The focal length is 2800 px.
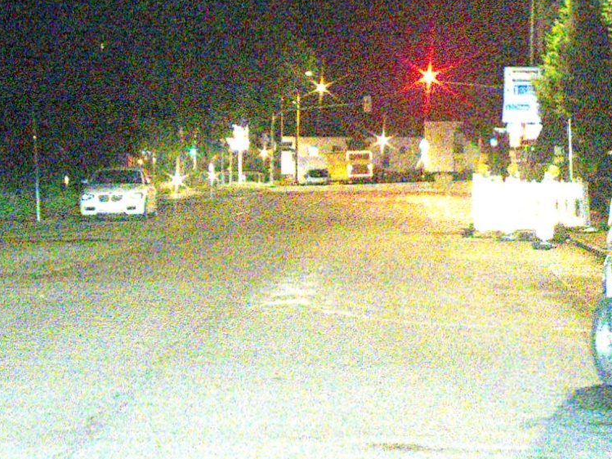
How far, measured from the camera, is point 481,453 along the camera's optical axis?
15.1m

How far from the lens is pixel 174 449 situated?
48.9 feet

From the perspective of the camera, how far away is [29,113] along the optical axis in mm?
76558

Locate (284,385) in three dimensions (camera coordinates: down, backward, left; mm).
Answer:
(1071, -19335, 146)

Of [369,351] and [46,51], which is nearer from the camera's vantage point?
[369,351]

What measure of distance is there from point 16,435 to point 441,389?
445 cm

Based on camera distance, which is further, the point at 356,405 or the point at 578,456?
the point at 356,405

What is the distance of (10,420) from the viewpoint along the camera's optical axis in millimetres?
16476

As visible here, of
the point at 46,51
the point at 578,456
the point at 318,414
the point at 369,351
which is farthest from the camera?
the point at 46,51

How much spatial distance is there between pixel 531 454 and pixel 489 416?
7.32 ft

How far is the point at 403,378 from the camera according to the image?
20067 mm

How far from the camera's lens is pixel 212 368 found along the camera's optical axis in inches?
805

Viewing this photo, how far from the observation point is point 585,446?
619 inches

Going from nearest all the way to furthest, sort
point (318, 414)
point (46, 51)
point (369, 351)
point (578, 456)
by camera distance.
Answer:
point (578, 456)
point (318, 414)
point (369, 351)
point (46, 51)

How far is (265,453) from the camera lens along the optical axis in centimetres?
1480

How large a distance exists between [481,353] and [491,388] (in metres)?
3.60

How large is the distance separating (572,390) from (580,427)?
248 cm

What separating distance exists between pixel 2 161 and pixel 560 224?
88.9 feet

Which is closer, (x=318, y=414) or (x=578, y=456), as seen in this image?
(x=578, y=456)

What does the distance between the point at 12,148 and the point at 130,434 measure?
2424 inches

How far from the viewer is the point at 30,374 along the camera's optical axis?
65.3 feet

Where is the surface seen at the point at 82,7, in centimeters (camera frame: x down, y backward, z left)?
(-618, -7814, 627)

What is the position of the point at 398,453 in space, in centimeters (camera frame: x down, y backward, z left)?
(119, -1499, -49)
